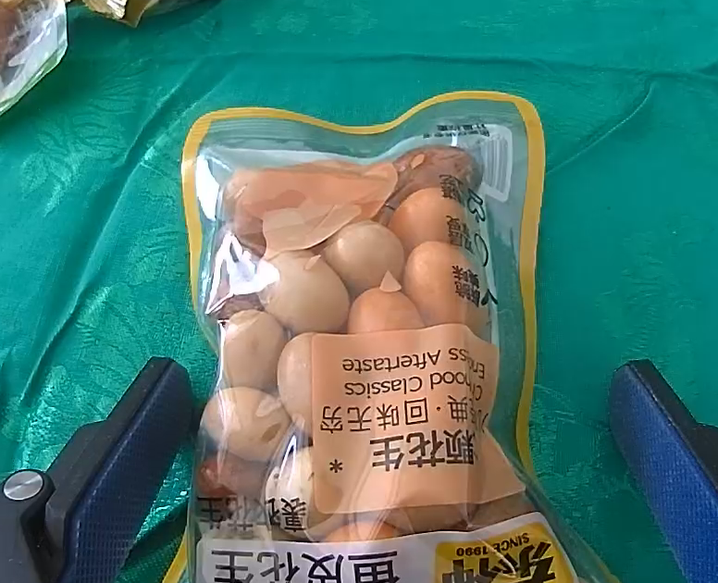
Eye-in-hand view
the point at (3, 44) or the surface at (129, 472) nearer to camera surface at (129, 472)
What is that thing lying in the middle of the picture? It's a see-through plastic packet of coated peanuts with a yellow border.
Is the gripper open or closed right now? The gripper is open, with its two jaws spread wide apart.
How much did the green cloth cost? Can't tell from the photo.
